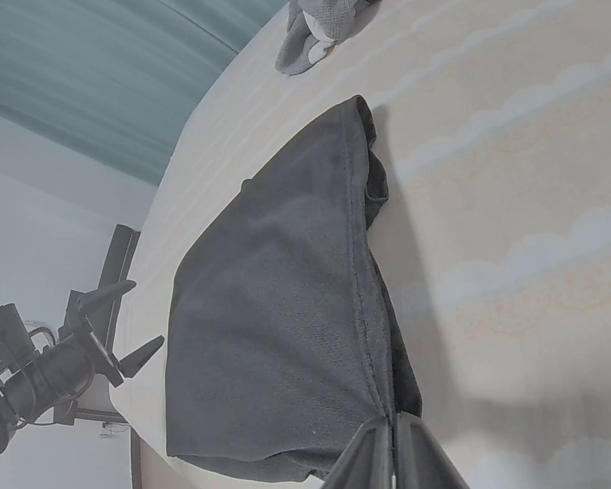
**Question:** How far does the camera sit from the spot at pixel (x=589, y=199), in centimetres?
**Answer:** About 6.9 cm.

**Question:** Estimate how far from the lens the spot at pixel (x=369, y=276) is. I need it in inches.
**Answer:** About 4.8 in.

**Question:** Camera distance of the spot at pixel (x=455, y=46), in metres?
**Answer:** About 0.155 m.

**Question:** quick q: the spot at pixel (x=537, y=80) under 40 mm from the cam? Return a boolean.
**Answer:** False

